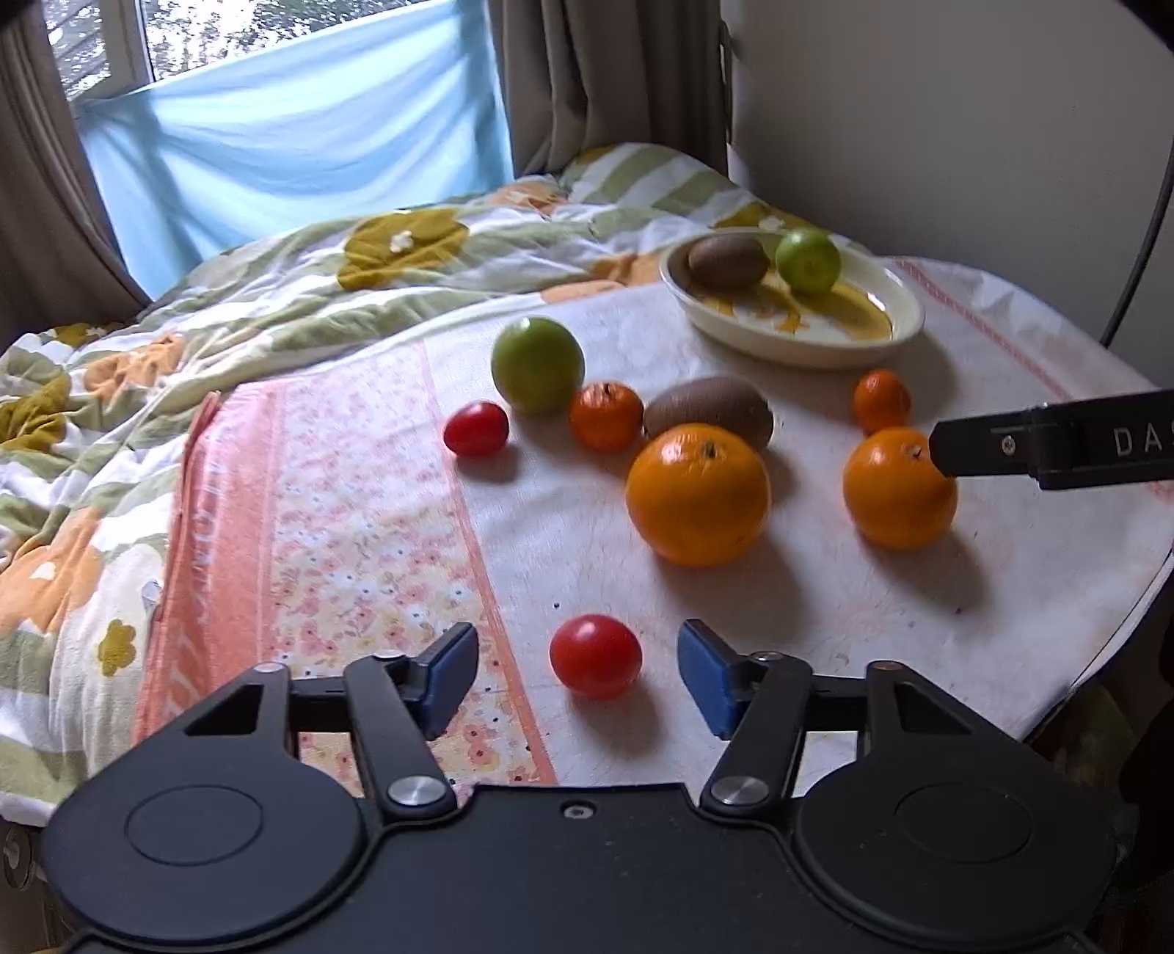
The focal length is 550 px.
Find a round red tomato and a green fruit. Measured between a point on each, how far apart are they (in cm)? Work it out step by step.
Round red tomato: pixel (596, 657), depth: about 18.6 cm
Green fruit: pixel (536, 365), depth: about 28.5 cm
Offset across the image: about 13.1 cm
Depth offset = 28.5 - 18.6 = 9.9 cm
Distance = sqrt(offset across the image^2 + depth offset^2) = sqrt(13.1^2 + 9.9^2) = 16.4 cm
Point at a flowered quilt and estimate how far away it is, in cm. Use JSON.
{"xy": [446, 260], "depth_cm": 83.6}
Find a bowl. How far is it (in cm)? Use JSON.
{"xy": [850, 326], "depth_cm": 35.5}
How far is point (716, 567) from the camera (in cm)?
23.4
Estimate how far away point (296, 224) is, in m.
1.220
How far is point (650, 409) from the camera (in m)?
0.266
